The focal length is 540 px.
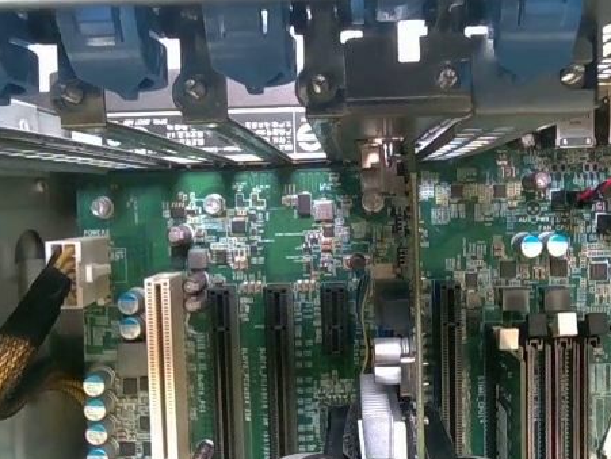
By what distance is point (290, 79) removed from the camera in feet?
0.278

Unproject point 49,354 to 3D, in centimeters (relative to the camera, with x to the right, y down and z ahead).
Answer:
(-9.0, 4.4, 19.4)

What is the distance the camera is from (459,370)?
0.193 m

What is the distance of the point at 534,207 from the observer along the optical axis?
0.191 m

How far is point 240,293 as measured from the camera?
0.202 metres

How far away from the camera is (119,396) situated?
20.7 cm

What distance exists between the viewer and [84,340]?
0.682 ft

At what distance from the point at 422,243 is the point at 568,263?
0.055 m

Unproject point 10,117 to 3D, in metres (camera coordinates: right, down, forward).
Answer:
(-0.052, -0.020, 0.097)

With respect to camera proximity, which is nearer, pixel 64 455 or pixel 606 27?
pixel 606 27

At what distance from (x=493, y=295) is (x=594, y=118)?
2.81 inches

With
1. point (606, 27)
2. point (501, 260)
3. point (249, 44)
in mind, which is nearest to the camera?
point (249, 44)

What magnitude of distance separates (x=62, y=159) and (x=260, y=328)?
92 mm

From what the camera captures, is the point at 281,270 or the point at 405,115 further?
the point at 281,270

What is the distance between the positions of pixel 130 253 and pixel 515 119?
0.155 m

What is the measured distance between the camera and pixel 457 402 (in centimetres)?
19.3

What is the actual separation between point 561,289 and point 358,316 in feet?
0.247

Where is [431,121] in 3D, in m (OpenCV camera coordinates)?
(0.022, -0.019, 0.091)

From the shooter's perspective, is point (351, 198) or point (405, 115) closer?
point (405, 115)

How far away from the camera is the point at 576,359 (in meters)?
0.185

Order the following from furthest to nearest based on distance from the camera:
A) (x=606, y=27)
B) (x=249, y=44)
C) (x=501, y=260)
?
(x=501, y=260) → (x=606, y=27) → (x=249, y=44)

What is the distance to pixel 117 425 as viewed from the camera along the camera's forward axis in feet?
0.677

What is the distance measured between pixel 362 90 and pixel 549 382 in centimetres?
15.3
